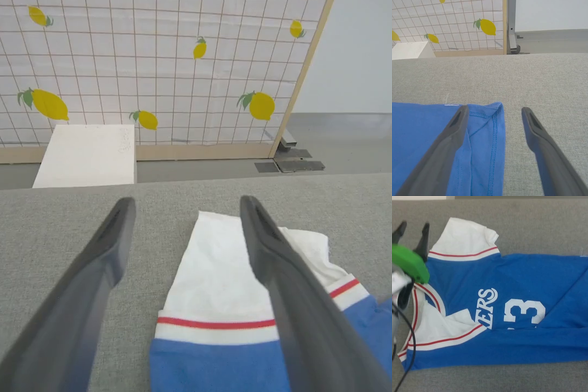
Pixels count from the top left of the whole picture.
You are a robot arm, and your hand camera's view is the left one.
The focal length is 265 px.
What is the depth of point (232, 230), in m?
0.248
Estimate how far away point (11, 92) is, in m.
0.669
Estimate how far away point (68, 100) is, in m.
0.702
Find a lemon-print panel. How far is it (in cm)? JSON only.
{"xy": [58, 71], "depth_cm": 64.8}
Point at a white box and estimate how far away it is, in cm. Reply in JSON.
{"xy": [86, 158], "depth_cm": 66.8}
